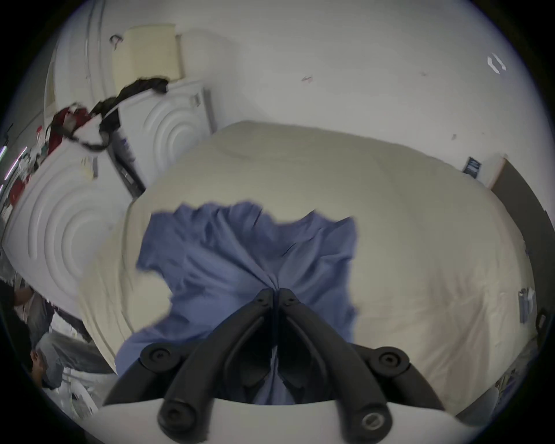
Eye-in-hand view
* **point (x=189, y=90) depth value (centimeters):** 60.0
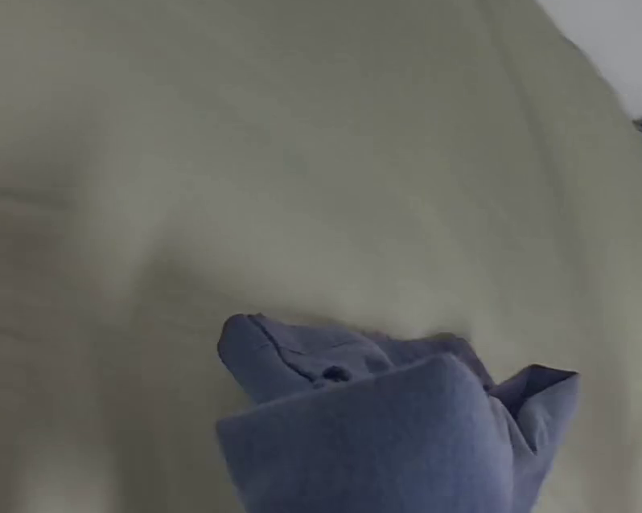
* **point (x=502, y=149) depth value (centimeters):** 36.8
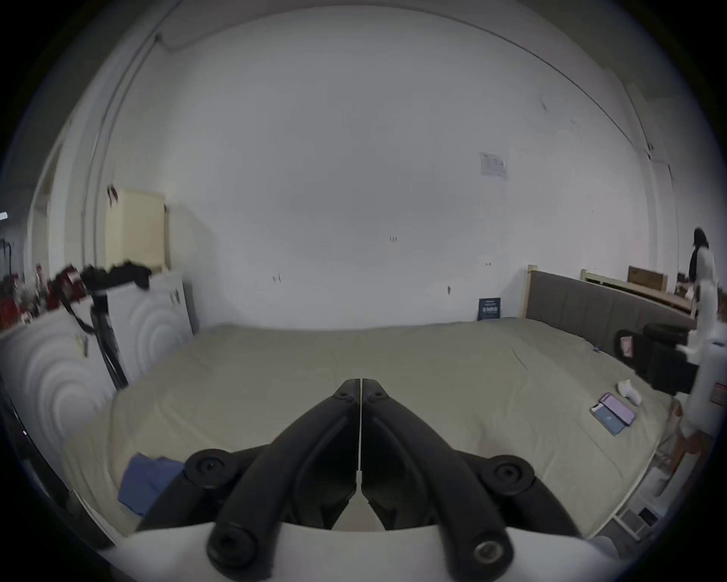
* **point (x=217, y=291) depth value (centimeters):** 111.6
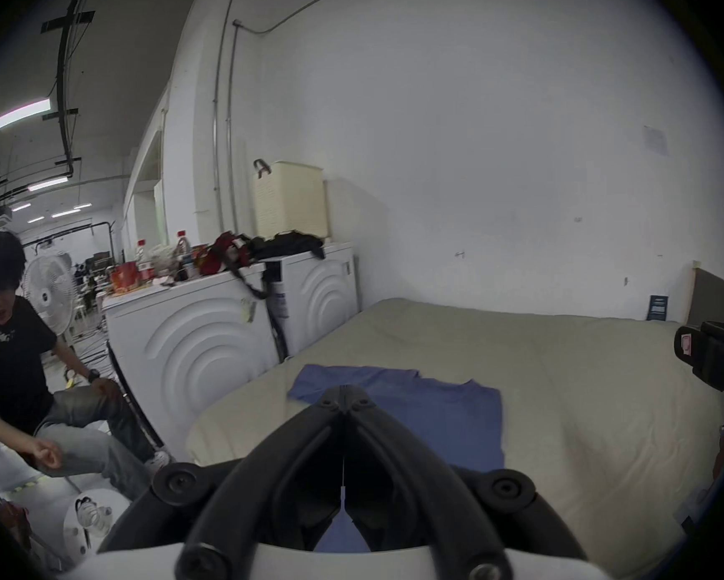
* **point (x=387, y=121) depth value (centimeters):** 115.1
